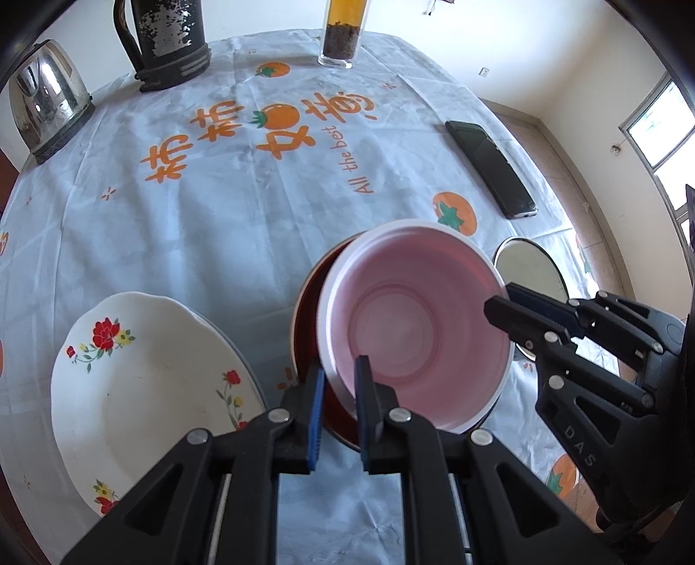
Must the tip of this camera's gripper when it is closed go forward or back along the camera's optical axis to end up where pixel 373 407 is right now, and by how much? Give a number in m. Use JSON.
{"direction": "back", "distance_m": 0.046}

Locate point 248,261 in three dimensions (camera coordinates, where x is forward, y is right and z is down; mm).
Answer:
(193, -69, -27)

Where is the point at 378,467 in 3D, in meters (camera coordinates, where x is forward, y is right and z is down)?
(0.066, 0.011, 0.050)

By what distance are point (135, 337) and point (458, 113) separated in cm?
48.3

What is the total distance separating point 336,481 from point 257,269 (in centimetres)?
16.6

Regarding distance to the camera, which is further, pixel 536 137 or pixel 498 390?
pixel 536 137

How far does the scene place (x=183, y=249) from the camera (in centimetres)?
18.7

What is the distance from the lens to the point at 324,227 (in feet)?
0.692

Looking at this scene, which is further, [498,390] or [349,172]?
[349,172]

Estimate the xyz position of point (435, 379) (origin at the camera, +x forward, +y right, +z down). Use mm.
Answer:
(160, 62, 54)

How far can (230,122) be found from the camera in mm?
236

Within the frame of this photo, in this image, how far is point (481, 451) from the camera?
0.059 meters

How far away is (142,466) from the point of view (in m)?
0.123

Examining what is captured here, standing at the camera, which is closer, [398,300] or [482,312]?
[482,312]

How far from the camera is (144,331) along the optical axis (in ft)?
0.444

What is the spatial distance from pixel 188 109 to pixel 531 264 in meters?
0.432

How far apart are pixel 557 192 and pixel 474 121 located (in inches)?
90.46

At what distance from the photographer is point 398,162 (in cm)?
24.8

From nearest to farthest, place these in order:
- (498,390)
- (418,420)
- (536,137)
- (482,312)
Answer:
(418,420)
(498,390)
(482,312)
(536,137)

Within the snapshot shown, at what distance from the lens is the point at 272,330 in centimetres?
18.0

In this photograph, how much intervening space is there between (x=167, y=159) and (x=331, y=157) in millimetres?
178

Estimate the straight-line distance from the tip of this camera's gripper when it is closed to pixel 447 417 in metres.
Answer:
0.070

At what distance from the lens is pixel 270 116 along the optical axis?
24.6 centimetres

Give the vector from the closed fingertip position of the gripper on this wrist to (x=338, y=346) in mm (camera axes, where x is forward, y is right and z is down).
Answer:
(9, 0, -9)

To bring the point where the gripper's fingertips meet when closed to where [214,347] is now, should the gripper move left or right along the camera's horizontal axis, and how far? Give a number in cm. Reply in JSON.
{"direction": "left", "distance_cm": 6.8}

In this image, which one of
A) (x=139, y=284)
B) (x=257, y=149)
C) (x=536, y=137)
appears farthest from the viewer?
(x=536, y=137)

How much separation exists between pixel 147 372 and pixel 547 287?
337mm
